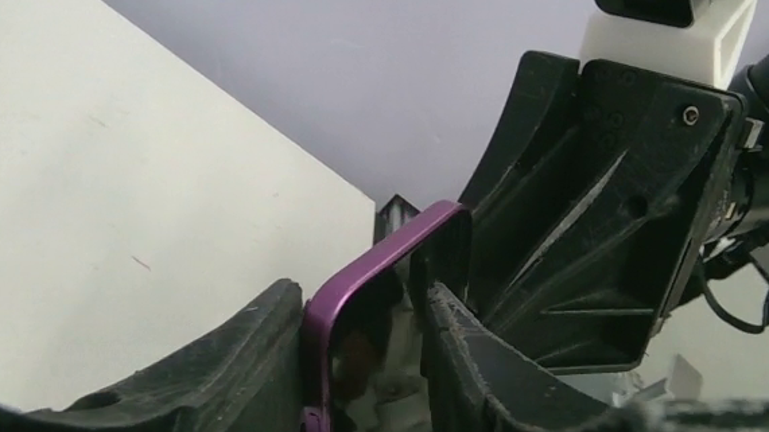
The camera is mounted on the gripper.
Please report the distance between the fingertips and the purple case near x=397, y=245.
about 1.6 centimetres

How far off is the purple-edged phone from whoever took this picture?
about 15.2 centimetres

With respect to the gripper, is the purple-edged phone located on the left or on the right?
right

